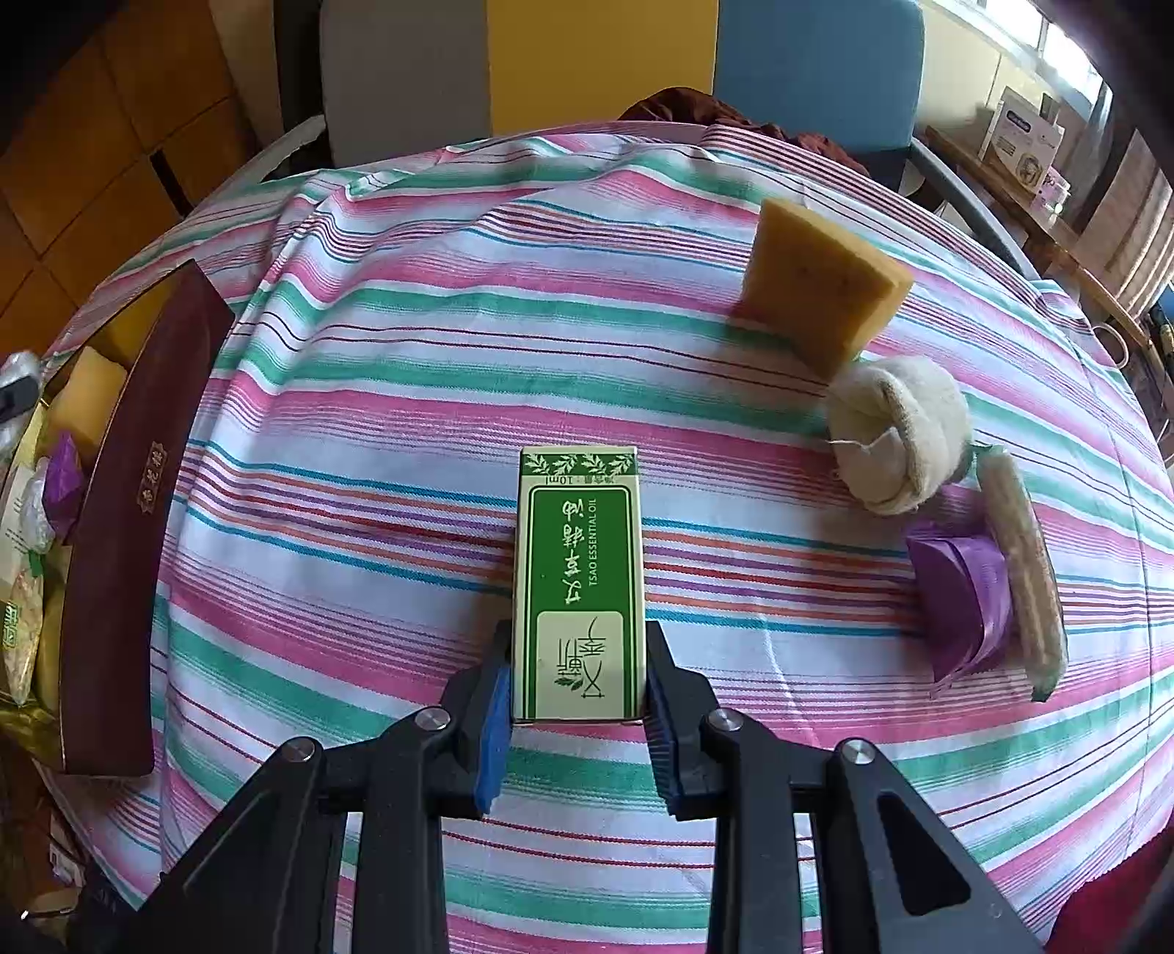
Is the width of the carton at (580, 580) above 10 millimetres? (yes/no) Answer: yes
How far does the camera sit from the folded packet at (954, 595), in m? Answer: 0.113 metres
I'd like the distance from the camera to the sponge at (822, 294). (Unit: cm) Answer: 15.4 centimetres
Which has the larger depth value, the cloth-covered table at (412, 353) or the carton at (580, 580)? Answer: the cloth-covered table
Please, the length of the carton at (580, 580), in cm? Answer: 6.8 centimetres
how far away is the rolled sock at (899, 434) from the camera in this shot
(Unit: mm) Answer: 119 millimetres
